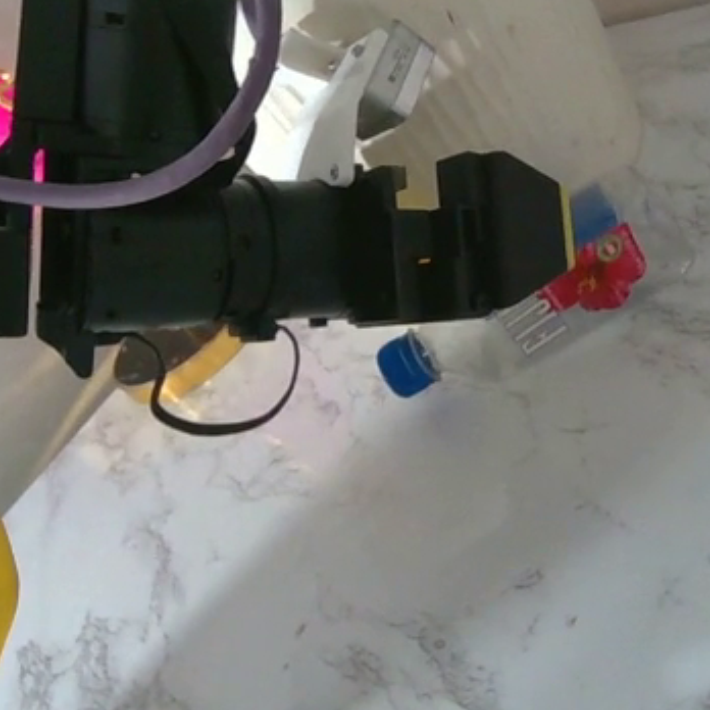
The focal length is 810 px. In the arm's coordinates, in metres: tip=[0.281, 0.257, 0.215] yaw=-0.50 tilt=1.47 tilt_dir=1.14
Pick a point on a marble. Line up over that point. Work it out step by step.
Marble: pixel (570, 547)
Where the gripper would land: below the picture
Offset right in the picture: about -0.048 m
Offset up in the picture: about 0.149 m
Picture right, in the arm's axes = (cos(yaw), sin(yaw)) = (cos(-0.50), sin(-0.50)) = (0.878, -0.479)
Picture up, in the arm's axes = (-sin(yaw), cos(yaw)) = (0.479, 0.878)
Move = offset right * picture right + offset up * picture up = -0.048 * (0.878, -0.479) + 0.149 * (0.479, 0.878) = (0.029, 0.154) m
Target = tip + move = (0.281, 0.257) + (0.029, 0.154) = (0.310, 0.411) m
Distance to move = sqrt(0.029^2 + 0.154^2) = 0.157 m
Lined up before the move (within 0.02 m)? 0.157 >= 0.02, so no
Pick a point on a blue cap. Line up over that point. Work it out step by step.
Blue cap: pixel (407, 366)
Where the gripper would land: below the picture
Offset right in the picture: about -0.105 m
Offset up in the picture: about 0.263 m
Picture right, in the arm's axes = (cos(yaw), sin(yaw)) = (cos(-0.50), sin(-0.50)) = (0.878, -0.479)
Picture up, in the arm's axes = (-sin(yaw), cos(yaw)) = (0.479, 0.878)
Move = offset right * picture right + offset up * picture up = -0.105 * (0.878, -0.479) + 0.263 * (0.479, 0.878) = (0.034, 0.281) m
Target = tip + move = (0.281, 0.257) + (0.034, 0.281) = (0.315, 0.538) m
Distance to move = sqrt(0.034^2 + 0.281^2) = 0.283 m
Lined up before the move (within 0.02 m)? 0.283 >= 0.02, so no
